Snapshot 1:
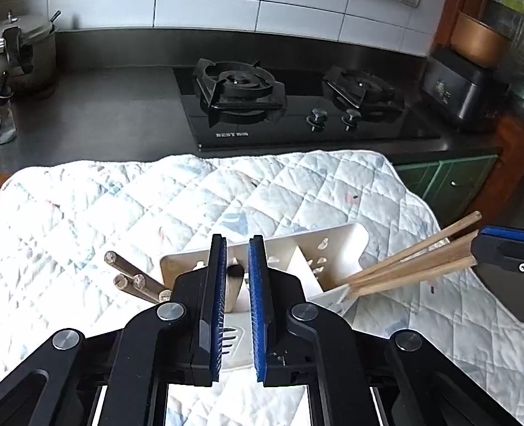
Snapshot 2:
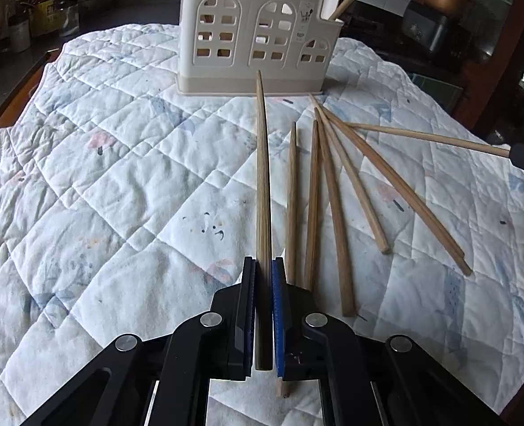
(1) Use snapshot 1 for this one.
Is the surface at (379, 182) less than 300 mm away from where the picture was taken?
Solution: No
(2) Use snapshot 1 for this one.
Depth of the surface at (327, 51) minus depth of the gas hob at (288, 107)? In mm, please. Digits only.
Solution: 218
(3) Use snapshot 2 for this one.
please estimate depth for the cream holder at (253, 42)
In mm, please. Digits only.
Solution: 253
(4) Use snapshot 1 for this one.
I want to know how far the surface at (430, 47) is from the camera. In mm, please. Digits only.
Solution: 1247
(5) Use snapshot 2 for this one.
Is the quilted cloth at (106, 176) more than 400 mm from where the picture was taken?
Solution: No
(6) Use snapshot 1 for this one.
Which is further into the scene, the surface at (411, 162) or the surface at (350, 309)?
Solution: surface at (411, 162)
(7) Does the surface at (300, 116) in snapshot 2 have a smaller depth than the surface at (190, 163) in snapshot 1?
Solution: Yes
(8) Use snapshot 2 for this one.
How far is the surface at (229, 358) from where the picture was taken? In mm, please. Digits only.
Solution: 65
